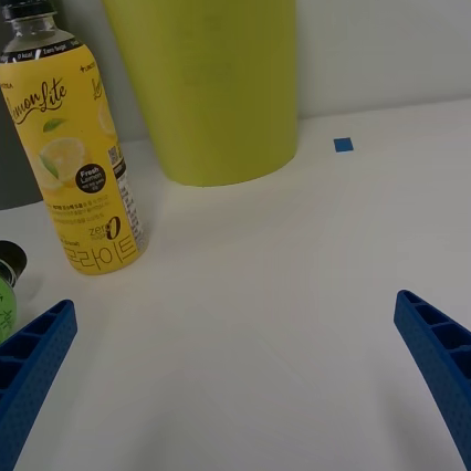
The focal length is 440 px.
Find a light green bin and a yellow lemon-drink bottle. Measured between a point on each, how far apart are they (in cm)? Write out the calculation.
Light green bin: pixel (210, 50), depth: about 37.0 cm
Yellow lemon-drink bottle: pixel (72, 142), depth: about 28.6 cm
Difference in the image plane: about 12.2 cm
Depth difference = 37.0 - 28.6 = 8.4 cm
Total distance = sqrt(difference in the image plane^2 + depth difference^2) = sqrt(12.2^2 + 8.4^2) = 14.8 cm
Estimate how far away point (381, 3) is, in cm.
51.7
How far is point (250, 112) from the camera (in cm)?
40.6
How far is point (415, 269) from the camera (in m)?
0.284
